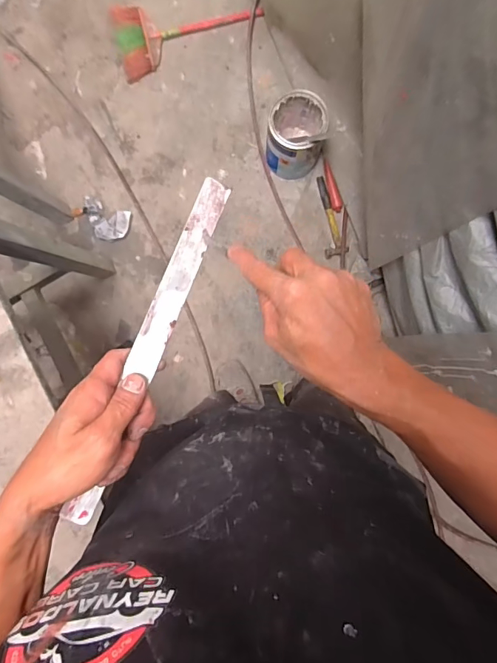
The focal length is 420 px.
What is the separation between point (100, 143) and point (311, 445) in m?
1.373

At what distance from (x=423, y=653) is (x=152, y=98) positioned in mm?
1582

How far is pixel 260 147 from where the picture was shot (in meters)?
1.395

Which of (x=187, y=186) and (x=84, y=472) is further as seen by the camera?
(x=187, y=186)

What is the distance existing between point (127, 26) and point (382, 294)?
3.959 feet

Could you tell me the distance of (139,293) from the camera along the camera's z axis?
53.90 inches

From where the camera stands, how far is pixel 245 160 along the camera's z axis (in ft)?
4.566

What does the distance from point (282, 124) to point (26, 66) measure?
885mm

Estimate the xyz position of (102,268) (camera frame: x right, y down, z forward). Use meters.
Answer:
(-0.440, -0.191, 1.274)

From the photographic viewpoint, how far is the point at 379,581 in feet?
0.719

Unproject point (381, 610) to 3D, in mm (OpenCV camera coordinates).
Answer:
(64, 134, 203)

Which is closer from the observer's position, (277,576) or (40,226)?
(277,576)

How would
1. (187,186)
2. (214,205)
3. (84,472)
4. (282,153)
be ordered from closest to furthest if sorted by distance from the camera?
(84,472), (214,205), (282,153), (187,186)

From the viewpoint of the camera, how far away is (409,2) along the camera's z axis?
0.650m

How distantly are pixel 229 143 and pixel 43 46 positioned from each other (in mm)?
719

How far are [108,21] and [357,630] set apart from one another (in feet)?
5.780

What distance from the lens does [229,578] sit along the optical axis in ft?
0.800

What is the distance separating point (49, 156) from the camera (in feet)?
4.604

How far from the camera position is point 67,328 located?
137.8 cm

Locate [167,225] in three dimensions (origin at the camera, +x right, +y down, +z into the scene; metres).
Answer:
(-0.265, -0.348, 1.384)

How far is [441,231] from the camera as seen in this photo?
87.3cm

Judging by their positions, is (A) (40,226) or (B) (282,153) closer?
(B) (282,153)

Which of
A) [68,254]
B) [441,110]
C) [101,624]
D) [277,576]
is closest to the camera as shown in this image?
[101,624]
